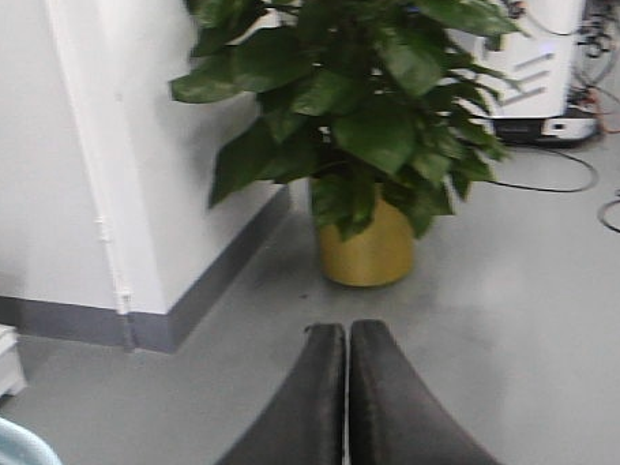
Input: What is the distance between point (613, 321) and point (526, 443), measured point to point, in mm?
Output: Somewhere around 527 mm.
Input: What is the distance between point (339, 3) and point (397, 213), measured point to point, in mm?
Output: Somewhere around 564 mm.
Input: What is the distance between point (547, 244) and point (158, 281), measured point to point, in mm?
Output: Somewhere around 1210 mm.
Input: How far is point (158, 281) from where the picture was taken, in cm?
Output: The depth is 153.8 cm.
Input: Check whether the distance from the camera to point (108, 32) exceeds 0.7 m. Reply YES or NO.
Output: YES.
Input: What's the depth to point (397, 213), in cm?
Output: Maybe 179.5 cm.
